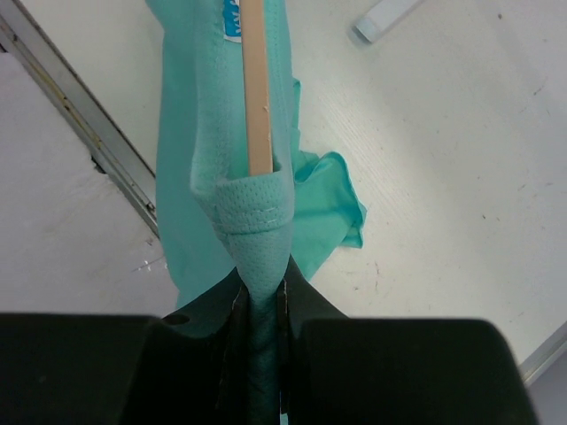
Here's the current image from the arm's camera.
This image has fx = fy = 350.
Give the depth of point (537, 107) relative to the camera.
46.6cm or so.
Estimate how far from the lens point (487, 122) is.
Close to 45.5cm.
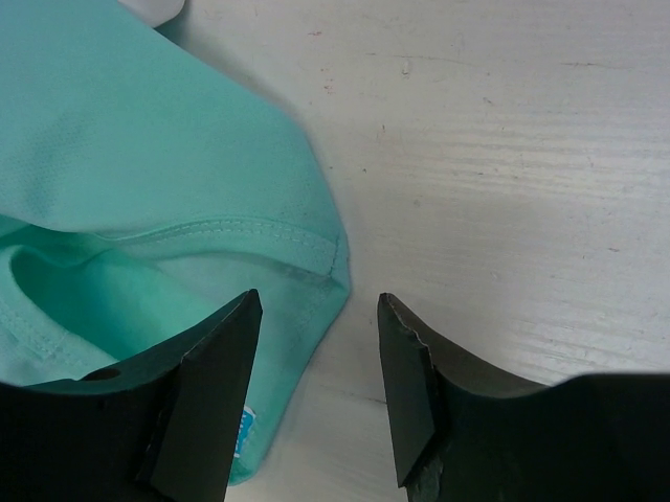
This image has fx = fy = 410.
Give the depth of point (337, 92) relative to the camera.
16.1cm or so.
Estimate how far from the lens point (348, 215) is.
Close to 16.5cm.
